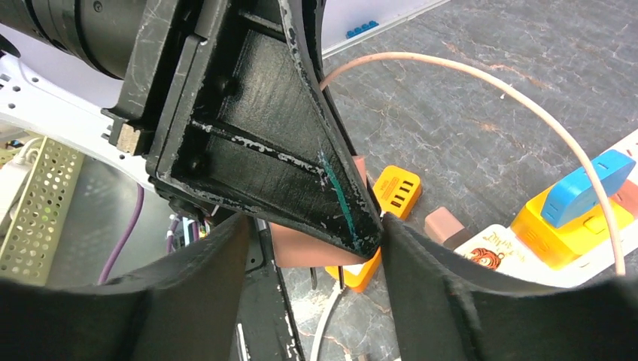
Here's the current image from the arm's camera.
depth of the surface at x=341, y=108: 52.6 centimeters.
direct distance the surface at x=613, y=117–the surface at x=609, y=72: 7.5 centimeters.
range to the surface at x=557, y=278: 31.4 centimeters.
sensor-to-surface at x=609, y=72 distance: 43.2 centimeters.
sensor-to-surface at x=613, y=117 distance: 40.2 centimeters.
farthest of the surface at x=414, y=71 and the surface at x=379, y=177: The surface at x=414, y=71.
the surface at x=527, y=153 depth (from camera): 41.1 centimeters.
